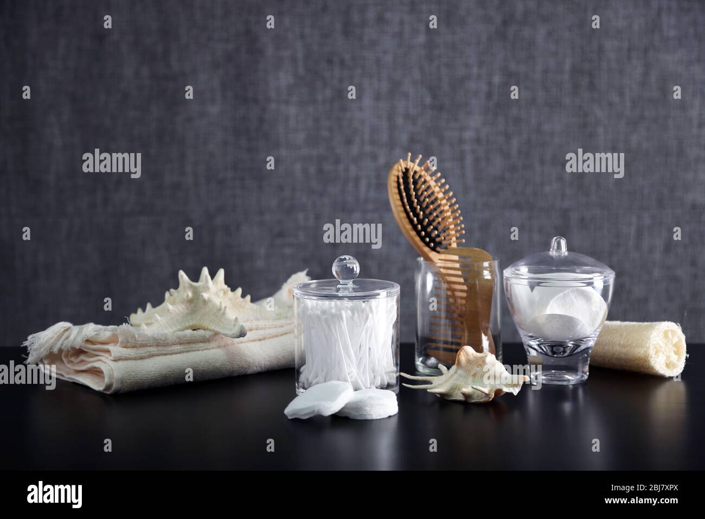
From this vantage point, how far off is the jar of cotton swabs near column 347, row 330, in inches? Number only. 37.1
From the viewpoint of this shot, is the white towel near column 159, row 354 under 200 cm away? Yes
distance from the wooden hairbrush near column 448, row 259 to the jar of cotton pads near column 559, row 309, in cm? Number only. 11.5
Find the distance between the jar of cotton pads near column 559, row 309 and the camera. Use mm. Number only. 966
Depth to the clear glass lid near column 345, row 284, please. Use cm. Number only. 97.4
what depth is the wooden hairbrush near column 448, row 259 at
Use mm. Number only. 1022
